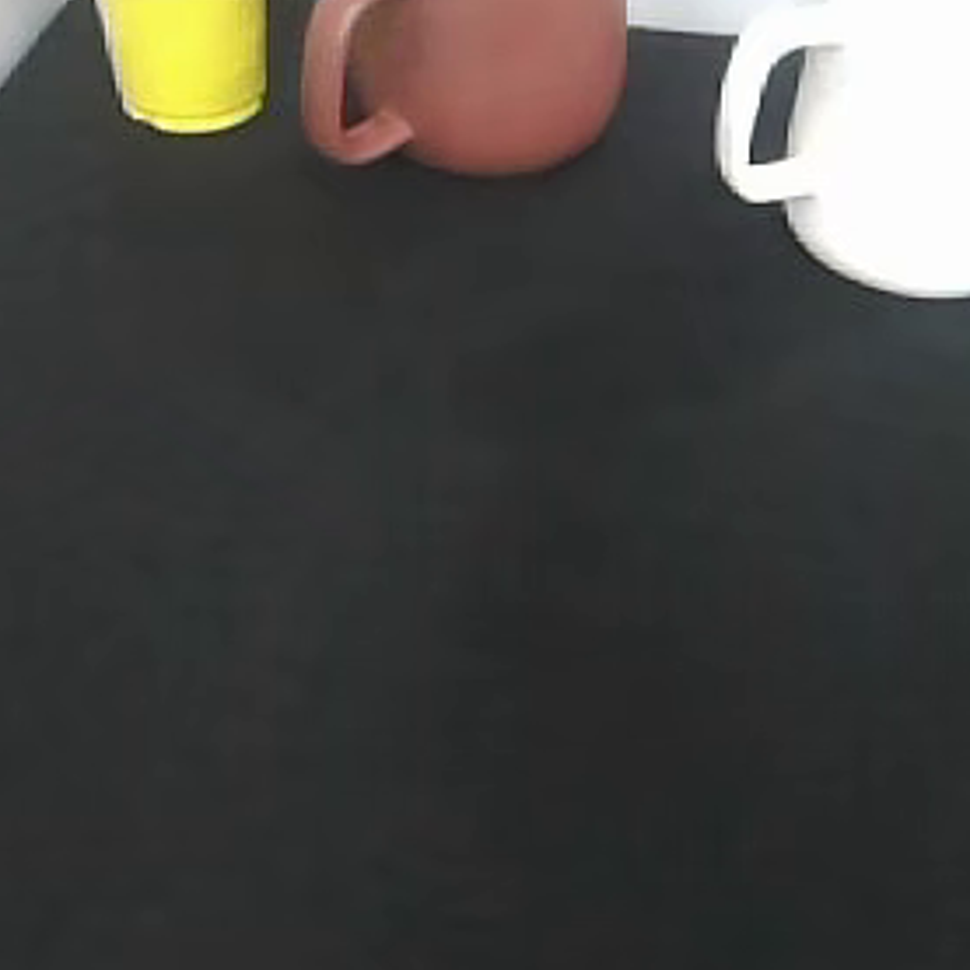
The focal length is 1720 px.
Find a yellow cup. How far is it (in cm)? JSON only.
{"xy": [180, 22], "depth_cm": 54.7}
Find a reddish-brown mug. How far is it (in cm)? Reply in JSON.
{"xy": [485, 43], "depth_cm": 53.3}
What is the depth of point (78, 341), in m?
0.48
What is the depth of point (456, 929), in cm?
35.0
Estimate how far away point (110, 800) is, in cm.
37.1
